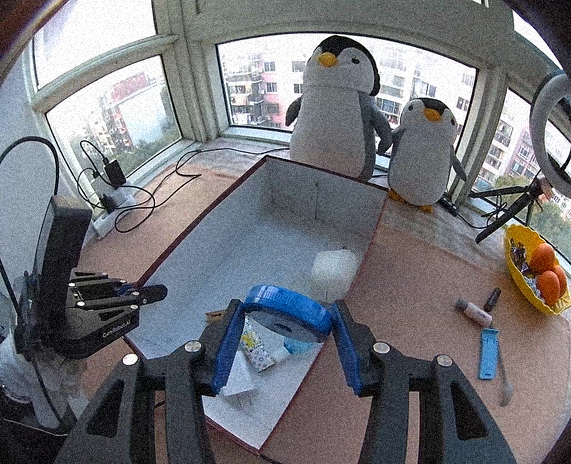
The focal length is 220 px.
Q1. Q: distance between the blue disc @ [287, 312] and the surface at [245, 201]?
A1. 24.3 centimeters

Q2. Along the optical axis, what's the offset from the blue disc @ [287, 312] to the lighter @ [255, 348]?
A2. 13.4 centimeters

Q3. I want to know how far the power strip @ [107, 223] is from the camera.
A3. 37.5 centimeters

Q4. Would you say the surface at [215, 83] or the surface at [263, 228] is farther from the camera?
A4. the surface at [215, 83]

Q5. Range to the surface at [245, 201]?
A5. 31.0 centimeters

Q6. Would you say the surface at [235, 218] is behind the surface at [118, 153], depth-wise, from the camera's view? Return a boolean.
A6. false

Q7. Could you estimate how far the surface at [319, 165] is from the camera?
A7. 39.5 centimeters

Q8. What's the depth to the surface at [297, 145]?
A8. 40.1 centimeters

